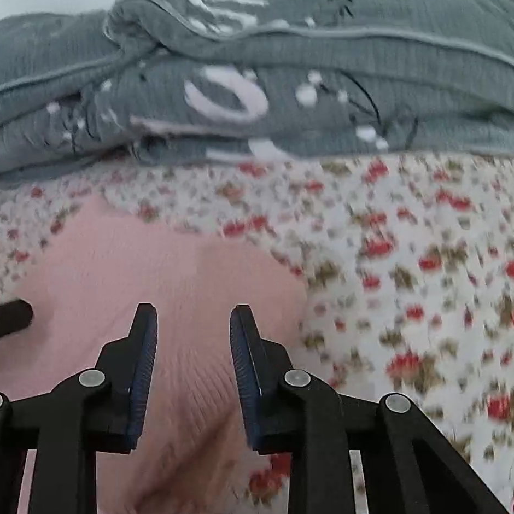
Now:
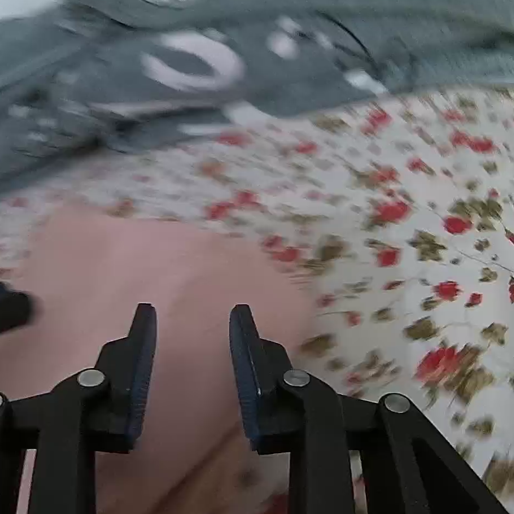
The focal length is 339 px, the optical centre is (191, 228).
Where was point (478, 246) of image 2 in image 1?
[444, 283]
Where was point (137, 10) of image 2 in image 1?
[181, 37]
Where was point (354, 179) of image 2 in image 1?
[350, 218]
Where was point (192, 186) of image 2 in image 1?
[210, 204]
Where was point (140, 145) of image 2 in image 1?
[164, 160]
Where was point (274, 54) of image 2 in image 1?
[297, 100]
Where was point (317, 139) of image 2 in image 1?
[324, 180]
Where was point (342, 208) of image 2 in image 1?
[338, 240]
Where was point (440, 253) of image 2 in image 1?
[412, 285]
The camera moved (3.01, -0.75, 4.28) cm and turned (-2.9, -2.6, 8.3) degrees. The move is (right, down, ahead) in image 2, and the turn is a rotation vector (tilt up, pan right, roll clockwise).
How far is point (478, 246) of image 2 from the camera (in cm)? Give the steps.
In image 1: (444, 283)
Lens distortion: too large to triangulate
Estimated depth ≈ 13.7 cm
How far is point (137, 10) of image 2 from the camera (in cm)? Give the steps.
In image 1: (181, 37)
Lens distortion: too large to triangulate
Estimated depth ≈ 32.9 cm
